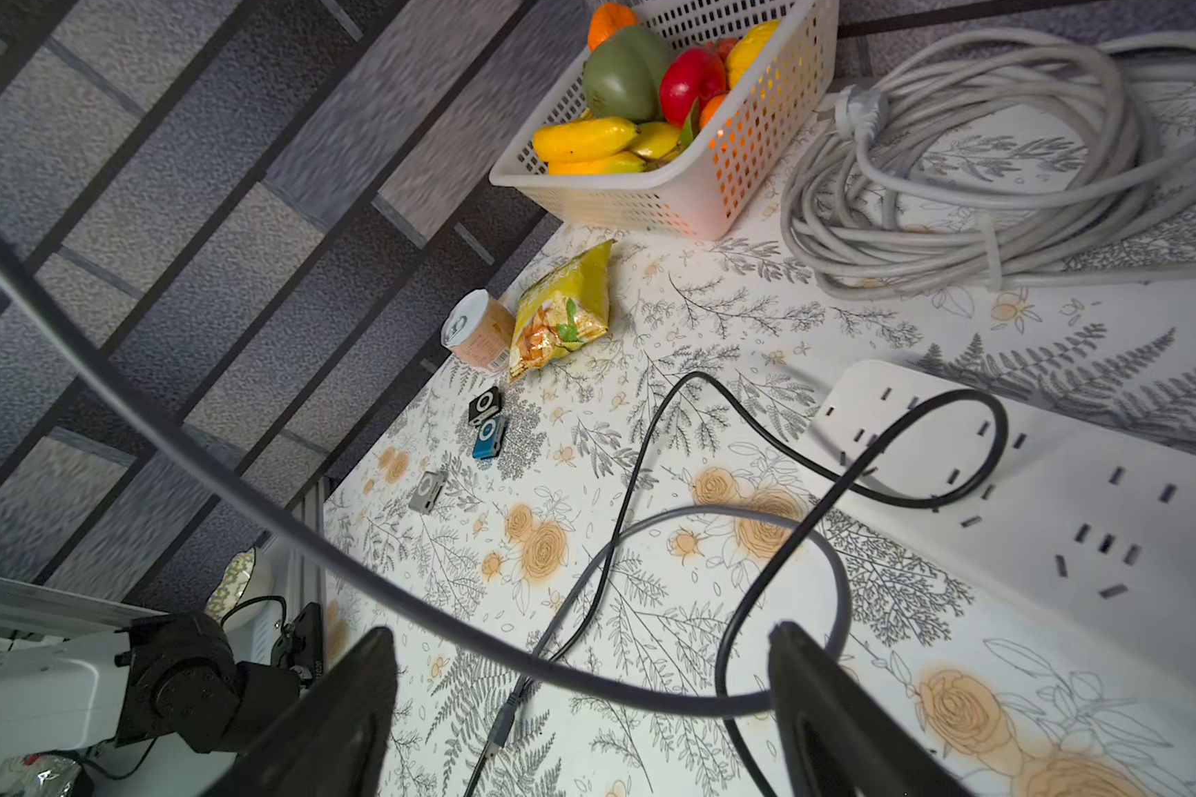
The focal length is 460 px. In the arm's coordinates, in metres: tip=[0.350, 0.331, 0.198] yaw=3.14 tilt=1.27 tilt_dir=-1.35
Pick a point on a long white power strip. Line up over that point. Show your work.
Long white power strip: pixel (1093, 530)
Spot straight below the gripper: (817, 753)
Error right in the image ≈ 0.124 m
Error up in the image ≈ 0.054 m
Image right, in the arm's axes = (cos(yaw), sin(yaw)) = (cos(3.14), sin(3.14)) = (-1.000, 0.002)
Image up, in the arm's axes = (-sin(yaw), cos(yaw)) = (-0.002, -1.000)
Move = error right * image right + error up * image up = 0.124 * (-1.000, 0.002) + 0.054 * (-0.002, -1.000) = (-0.124, -0.054) m
Target = tip + move = (0.350, 0.331) + (-0.124, -0.054) = (0.226, 0.277) m
Length of the move = sqrt((-0.124)^2 + (-0.054)^2) = 0.135 m
Lined up already (within 0.02 m)? 0.135 >= 0.02, so no
